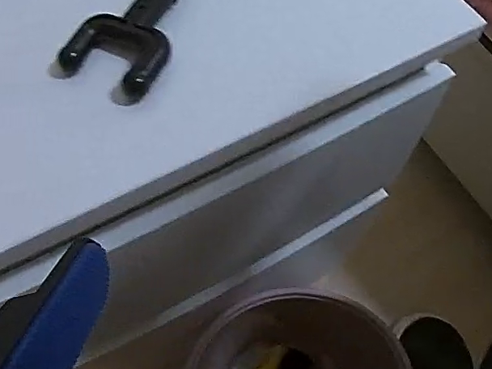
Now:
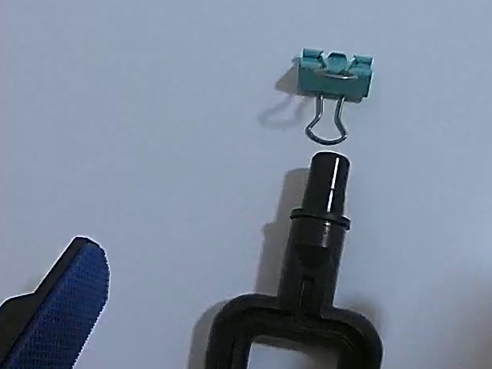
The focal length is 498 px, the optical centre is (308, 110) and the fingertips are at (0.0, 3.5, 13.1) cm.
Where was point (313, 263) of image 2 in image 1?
[148, 1]
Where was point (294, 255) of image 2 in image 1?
out of view
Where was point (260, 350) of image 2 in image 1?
[99, 55]
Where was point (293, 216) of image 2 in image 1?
out of view
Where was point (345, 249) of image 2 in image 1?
[174, 12]
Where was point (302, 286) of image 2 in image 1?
[136, 10]
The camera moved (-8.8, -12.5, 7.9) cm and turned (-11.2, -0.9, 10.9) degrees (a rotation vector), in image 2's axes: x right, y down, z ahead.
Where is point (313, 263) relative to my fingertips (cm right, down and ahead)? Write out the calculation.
In image 1: (148, 1)
Lens distortion: noticeable, but triangulation still works here
With the camera's turn undone = (148, 1) rotated by (11.2, 0.9, -10.9) degrees = (119, -71)
Shift in y = -71 − 263 = -334 px
Pixels from centre = -71 − 110 = -181 px
Depth = (focal length × move down − pixels from centre × move ahead) ÷ shift = (498 × (-12.5) − (-181) × 7.9) ÷ (-334) = (-6225 − (-1429.9)) ÷ (-334) = -4795.1 ÷ (-334) = 14.4 cm
Right of the camera = (x − centre x) × depth ÷ focal length = (313 − 308) × 14.4 ÷ 498 = 0.1 cm
Down from the camera = (y − centre y) × depth ÷ focal length = (263 − 110) × 14.4 ÷ 498 = 4.4 cm
Offset = (right, down, depth) − fingertips = (0.1, 4.4, 14.4) − (0.0, 3.5, 13.1) = (0.1, 0.9, 1.3) cm
Between the fingers? maybe
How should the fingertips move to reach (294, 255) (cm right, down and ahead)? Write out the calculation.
In image 1: out of view, so can't triangulate
Depth ≈ 14.0 cm
Right of the camera = (x − centre x) × depth ÷ focal length = (294 − 308) × 14.0 ÷ 498 = -0.4 cm
Down from the camera = (y − centre y) × depth ÷ focal length = (255 − 110) × 14.0 ÷ 498 = 4.1 cm
Offset = (right, down, depth) − fingertips = (-0.4, 4.1, 14.0) − (0.0, 3.5, 13.1) = (-0.4, 0.6, 0.9) cm
Between the fingers? maybe
